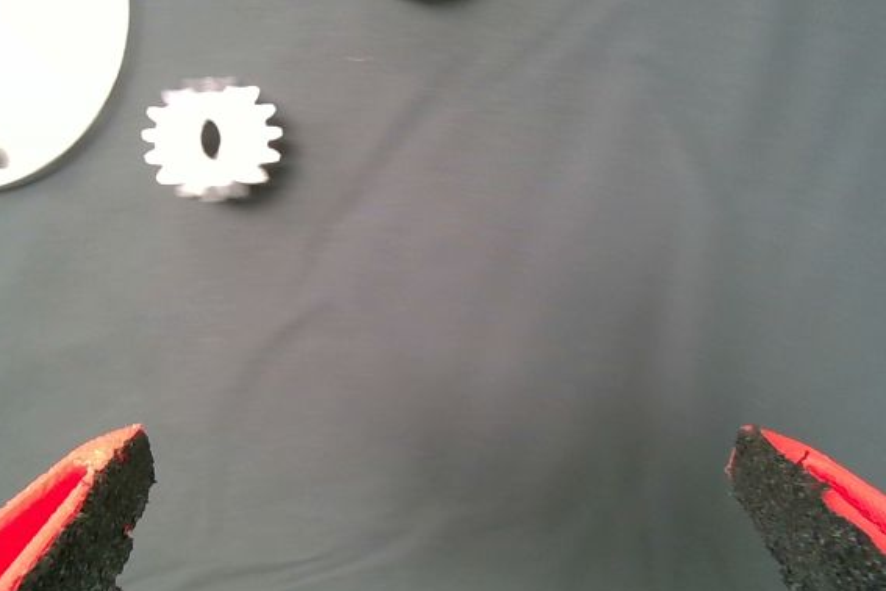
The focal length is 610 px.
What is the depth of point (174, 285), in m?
0.237
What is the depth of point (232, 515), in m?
0.246
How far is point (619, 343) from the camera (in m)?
0.223
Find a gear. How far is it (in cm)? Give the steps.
Position in the image: (210, 138)
Opposite edges: (212, 78), (212, 200)
Size in the image = 200 − 78 = 122 px
True size ≈ 4.7 cm
Depth = focal length × true size ÷ size in the image = 610 × 4.7 ÷ 122 = 23.5 cm
